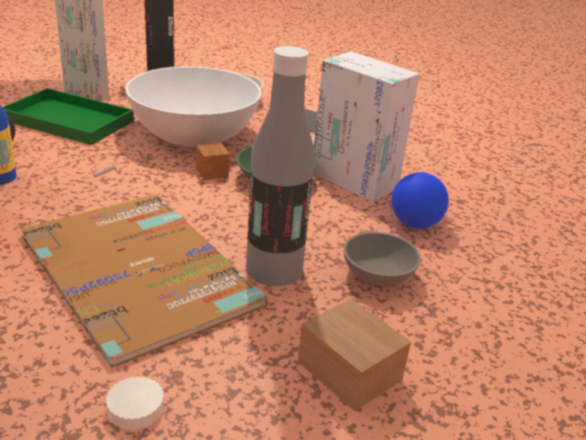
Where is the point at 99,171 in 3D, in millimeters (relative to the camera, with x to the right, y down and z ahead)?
(-245, -61, 828)

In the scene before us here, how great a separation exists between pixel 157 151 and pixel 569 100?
78.1cm

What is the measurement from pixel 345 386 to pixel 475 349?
14.8 cm

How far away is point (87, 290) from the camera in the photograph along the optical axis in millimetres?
617

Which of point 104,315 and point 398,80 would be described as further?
point 398,80

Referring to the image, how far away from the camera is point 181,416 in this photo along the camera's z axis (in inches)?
20.00

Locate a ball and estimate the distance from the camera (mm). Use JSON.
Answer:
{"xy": [419, 200], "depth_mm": 735}

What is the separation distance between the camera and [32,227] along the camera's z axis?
0.699m

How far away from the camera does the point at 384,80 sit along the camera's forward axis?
0.750m

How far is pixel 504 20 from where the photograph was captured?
5.653 ft

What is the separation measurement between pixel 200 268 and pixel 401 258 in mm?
214

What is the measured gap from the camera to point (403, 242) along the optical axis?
27.57 inches

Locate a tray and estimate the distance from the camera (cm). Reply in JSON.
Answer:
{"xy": [69, 115], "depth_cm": 97.2}

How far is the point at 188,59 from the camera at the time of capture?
124.9cm

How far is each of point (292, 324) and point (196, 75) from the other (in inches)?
20.60

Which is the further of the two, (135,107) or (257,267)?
(135,107)

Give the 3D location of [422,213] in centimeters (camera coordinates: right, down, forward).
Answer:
(14.6, -0.8, 73.8)

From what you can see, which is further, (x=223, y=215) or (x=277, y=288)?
(x=223, y=215)

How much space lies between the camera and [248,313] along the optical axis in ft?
2.034
